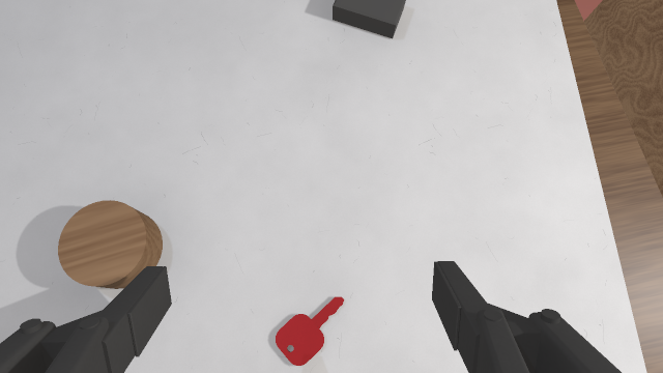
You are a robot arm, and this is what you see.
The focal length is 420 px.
Prompt: What's the depth to the cylinder at (109, 245)?
Response: 24.2 cm.

Prompt: quick check: the key at (305, 334) or the block at (370, 15) closer to cam?
Response: The key.

Prompt: distance the key at (305, 334) and the cylinder at (109, 245)
Response: 12.6 cm.

Prompt: What is the depth value of the spot at (662, 139)?
Response: 57.6 cm.

Prompt: Estimate how far from the lens the spot at (30, 212) is.
Response: 27.3 cm.

